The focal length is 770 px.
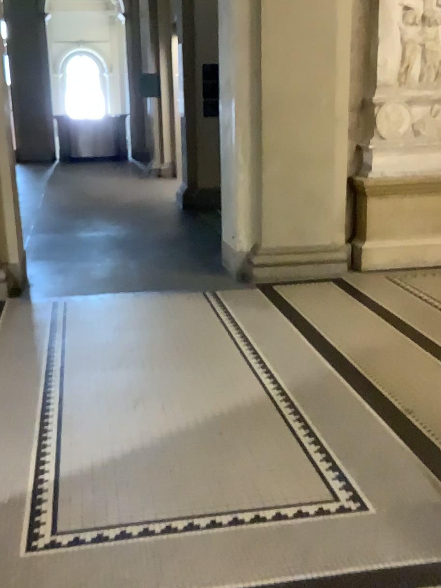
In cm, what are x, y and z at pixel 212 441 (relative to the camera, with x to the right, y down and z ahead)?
(-3, 64, 337)

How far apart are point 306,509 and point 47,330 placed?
263cm

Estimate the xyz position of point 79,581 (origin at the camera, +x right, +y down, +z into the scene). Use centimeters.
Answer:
(-44, 90, 243)

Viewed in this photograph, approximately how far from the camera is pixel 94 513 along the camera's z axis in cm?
282

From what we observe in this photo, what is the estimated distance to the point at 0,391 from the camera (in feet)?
13.1

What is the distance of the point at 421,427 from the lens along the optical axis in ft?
11.4

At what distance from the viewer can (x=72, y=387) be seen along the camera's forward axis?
4.00m

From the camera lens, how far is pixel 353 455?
321 centimetres

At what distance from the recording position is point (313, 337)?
186 inches

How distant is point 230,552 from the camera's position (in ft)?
8.43

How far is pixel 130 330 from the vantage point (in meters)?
4.88

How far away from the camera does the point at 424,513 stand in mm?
2778

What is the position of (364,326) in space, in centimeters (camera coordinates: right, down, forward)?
(91, 21, 489)

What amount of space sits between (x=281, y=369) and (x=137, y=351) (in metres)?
0.87
